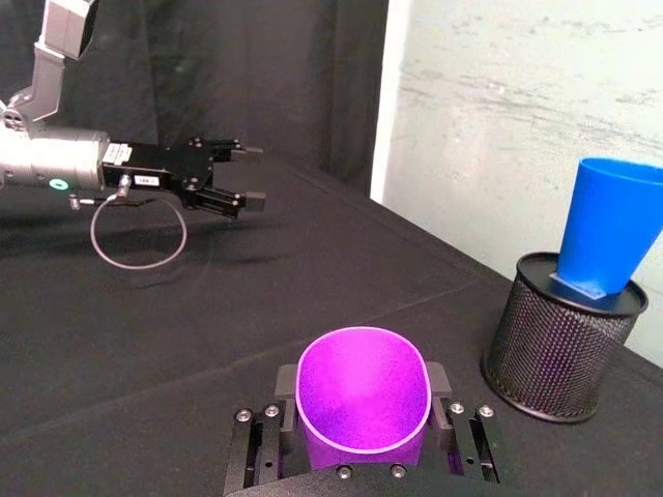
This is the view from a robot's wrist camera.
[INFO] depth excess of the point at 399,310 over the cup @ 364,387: 23.9 cm.
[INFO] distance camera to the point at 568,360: 27.1 cm.
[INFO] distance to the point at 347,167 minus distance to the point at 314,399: 87.7 cm.
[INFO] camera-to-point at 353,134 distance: 100.9 cm.
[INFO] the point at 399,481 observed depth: 10.1 cm.
